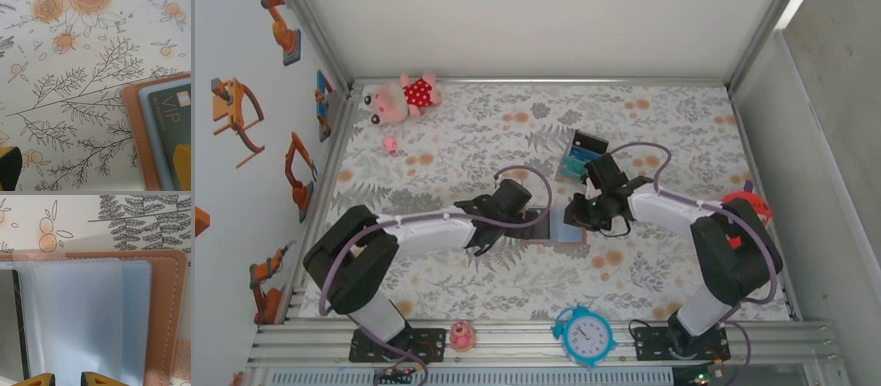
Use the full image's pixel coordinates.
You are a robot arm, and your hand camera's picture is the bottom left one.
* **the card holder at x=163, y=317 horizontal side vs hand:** right
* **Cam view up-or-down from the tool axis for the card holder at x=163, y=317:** up
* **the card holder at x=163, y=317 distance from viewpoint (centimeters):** 9
